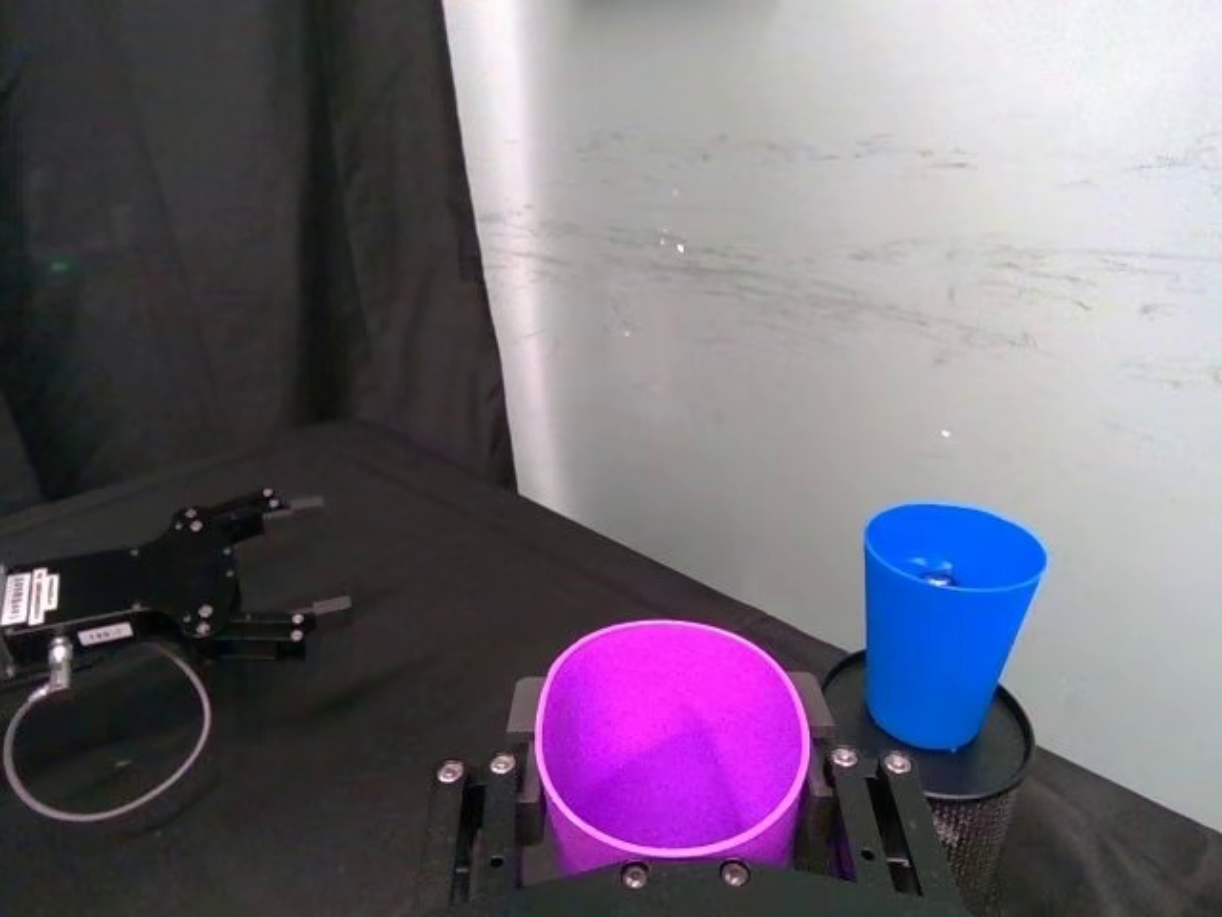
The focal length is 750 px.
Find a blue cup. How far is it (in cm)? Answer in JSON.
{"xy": [946, 614], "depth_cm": 25.8}
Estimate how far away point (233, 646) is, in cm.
36.9
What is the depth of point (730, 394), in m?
0.87
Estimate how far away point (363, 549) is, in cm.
62.8
